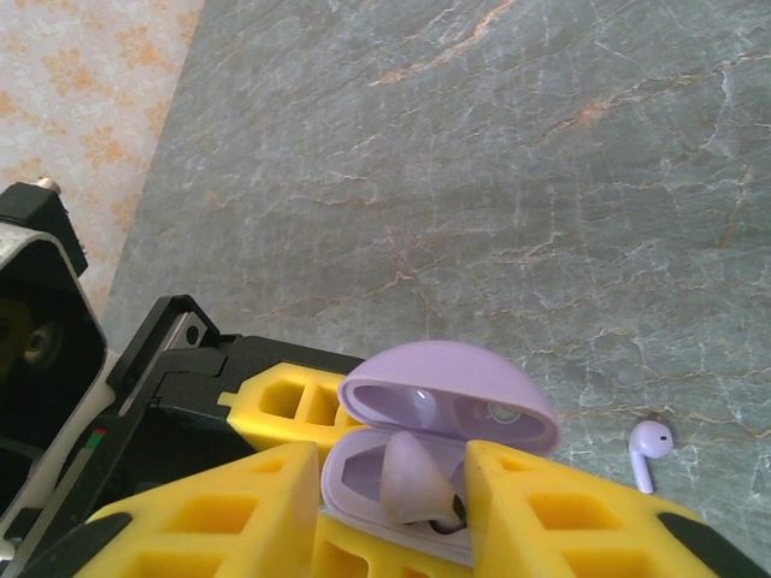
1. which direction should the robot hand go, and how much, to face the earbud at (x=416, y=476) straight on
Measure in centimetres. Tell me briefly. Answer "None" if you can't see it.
0.5 cm right and 0.2 cm down to line up with the earbud at (x=416, y=476).
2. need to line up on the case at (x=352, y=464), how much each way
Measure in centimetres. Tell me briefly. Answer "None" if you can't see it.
Roughly 0.9 cm left and 0.8 cm down.
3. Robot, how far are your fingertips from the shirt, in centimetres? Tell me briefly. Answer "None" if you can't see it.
None
